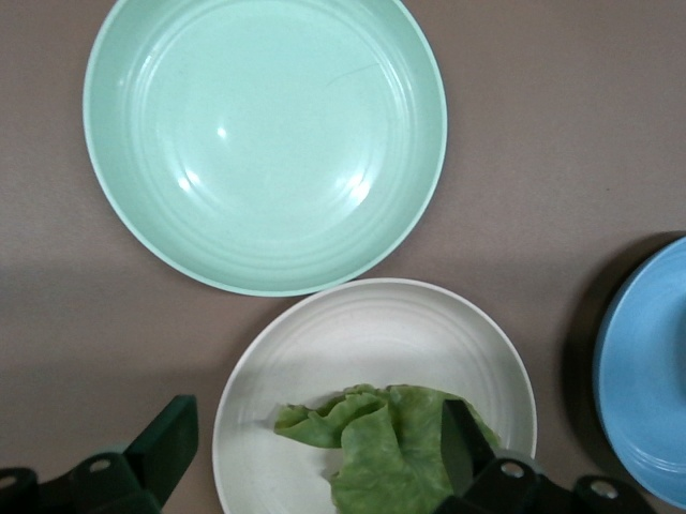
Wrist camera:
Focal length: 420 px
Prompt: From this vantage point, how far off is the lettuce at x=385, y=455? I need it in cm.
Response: 25.2 cm

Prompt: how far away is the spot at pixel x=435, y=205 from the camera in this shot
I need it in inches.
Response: 10.7 in

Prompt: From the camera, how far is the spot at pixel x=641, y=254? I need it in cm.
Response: 29.7 cm

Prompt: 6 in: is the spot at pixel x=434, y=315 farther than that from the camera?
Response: yes

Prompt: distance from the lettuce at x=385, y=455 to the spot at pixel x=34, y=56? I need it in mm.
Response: 310 mm

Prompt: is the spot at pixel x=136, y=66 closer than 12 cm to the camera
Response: no

